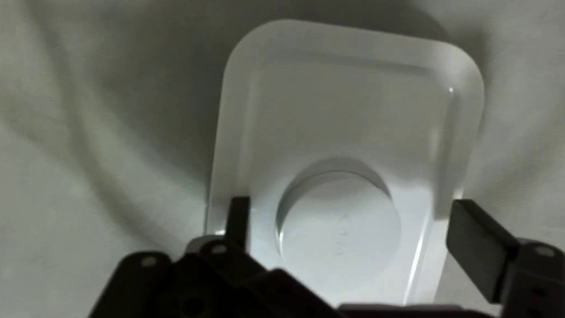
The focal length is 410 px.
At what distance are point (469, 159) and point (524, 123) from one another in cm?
3.2

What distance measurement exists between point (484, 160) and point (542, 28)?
66mm

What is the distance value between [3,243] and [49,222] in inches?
1.03

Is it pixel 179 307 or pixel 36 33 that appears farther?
pixel 36 33

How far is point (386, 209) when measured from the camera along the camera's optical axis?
0.195m

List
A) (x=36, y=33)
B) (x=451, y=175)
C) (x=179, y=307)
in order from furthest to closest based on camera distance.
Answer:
1. (x=451, y=175)
2. (x=36, y=33)
3. (x=179, y=307)

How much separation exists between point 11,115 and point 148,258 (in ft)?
0.412

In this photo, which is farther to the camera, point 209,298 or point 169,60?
point 169,60

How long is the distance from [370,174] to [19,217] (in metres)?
0.173

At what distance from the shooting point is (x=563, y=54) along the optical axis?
0.645 ft

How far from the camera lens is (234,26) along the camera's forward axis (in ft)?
0.599

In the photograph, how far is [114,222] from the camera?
0.662 ft

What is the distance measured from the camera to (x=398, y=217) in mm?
197

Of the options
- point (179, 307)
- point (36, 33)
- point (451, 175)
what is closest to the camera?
point (179, 307)

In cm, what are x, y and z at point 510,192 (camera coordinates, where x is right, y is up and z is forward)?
(11.9, -1.8, 21.3)

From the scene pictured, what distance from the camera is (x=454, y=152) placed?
0.199 meters

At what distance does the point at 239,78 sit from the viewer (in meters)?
0.177

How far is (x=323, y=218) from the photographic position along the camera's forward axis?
0.630 ft

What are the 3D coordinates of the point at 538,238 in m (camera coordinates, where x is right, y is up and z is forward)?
(0.139, -0.043, 0.221)

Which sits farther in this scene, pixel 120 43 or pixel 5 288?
pixel 5 288

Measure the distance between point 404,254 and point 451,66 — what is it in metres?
0.097

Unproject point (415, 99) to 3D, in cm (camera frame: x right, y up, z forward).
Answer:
(6.3, 2.8, 19.3)

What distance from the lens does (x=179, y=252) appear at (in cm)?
20.9
